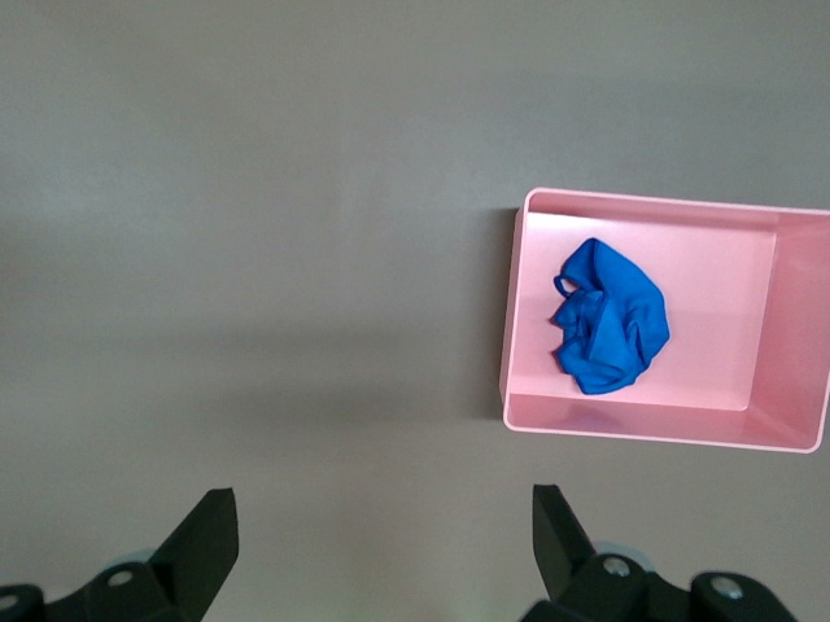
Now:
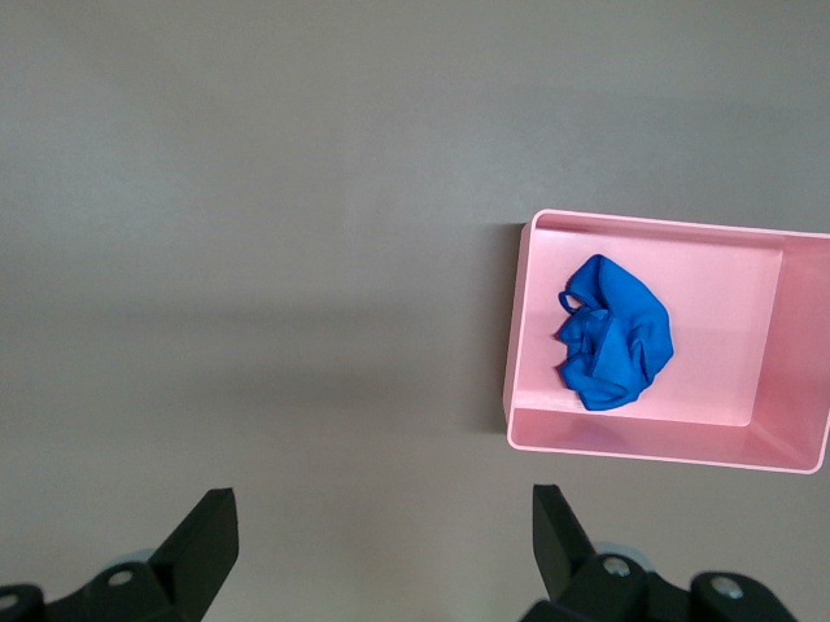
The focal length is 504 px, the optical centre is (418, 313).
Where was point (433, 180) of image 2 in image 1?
[427, 166]
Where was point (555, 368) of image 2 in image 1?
[551, 353]
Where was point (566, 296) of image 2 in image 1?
[561, 280]
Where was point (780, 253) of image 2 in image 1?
[773, 234]
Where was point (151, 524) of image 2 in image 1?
[146, 516]
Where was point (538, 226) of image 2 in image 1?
[531, 206]
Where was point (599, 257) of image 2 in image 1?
[594, 240]
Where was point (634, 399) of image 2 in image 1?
[631, 383]
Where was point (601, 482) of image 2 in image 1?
[599, 469]
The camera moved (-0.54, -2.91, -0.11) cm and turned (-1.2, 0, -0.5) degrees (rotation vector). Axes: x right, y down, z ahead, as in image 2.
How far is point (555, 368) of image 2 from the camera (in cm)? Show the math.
Same point in image 1: (551, 353)
Lens distortion: small
Corrected for the turn = (551, 353) rotated by (1.2, 0, 0.5) degrees = (550, 344)
Disparity in y = 344 - 368 = -24 px
Pixels from centre = 344 - 313 = 31 px
Depth = (focal length * move down - pixels from centre * move ahead) / disparity = (504 * (-2.91) - 31 * (-0.11)) / (-24) = (-1466.64 - (-3.41)) / (-24) = -1463.23 / (-24) = 61.0 cm
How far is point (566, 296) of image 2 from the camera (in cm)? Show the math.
Same point in image 1: (561, 280)
Lens distortion: small
Corrected for the turn = (561, 280) rotated by (1.2, 0, 0.5) degrees = (562, 271)
Disparity in y = 271 - 296 = -25 px
Pixels from centre = 271 - 313 = -42 px
Depth = (focal length * move down - pixels from centre * move ahead) / disparity = (504 * (-2.91) - (-42) * (-0.11)) / (-25) = (-1466.64 - 4.62) / (-25) = -1471.26 / (-25) = 58.9 cm
